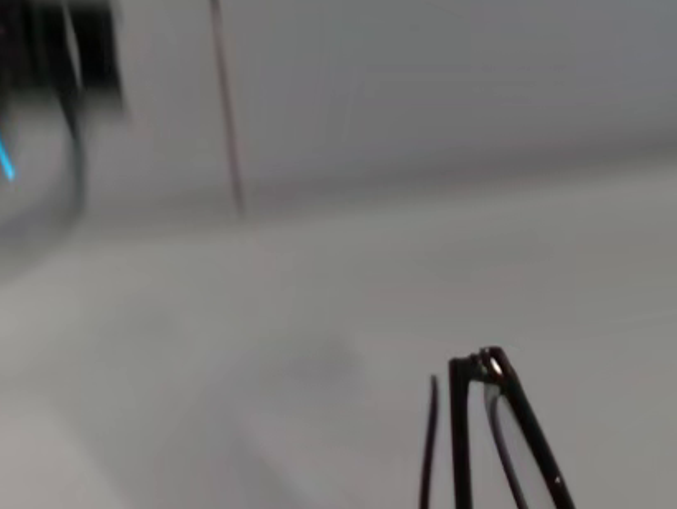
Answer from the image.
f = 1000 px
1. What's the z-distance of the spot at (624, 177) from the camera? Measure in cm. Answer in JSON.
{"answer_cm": 72.7}
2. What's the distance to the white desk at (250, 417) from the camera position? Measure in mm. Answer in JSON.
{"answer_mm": 524}
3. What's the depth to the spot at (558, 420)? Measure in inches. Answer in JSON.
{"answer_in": 20.2}
